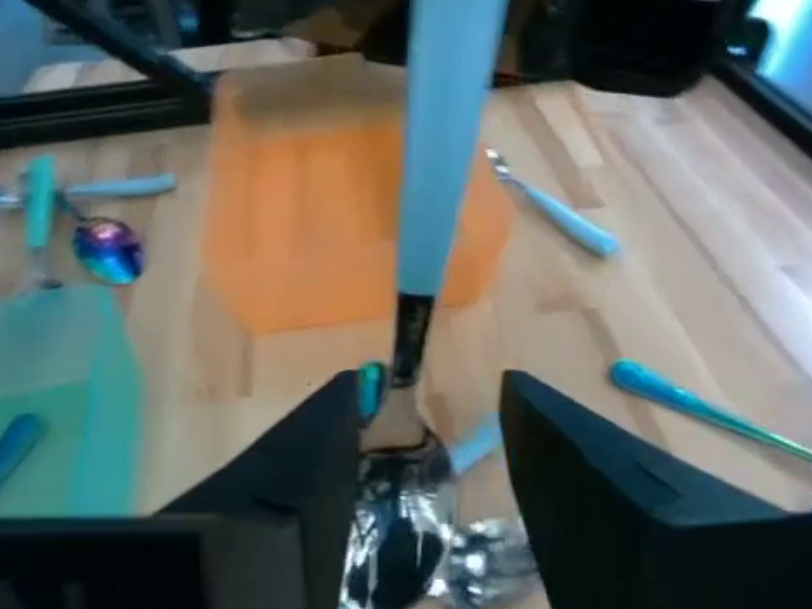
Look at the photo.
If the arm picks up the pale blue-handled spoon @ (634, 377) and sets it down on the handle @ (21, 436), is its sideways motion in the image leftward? yes
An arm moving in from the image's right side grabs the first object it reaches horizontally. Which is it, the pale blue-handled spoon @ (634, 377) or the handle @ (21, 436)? the pale blue-handled spoon
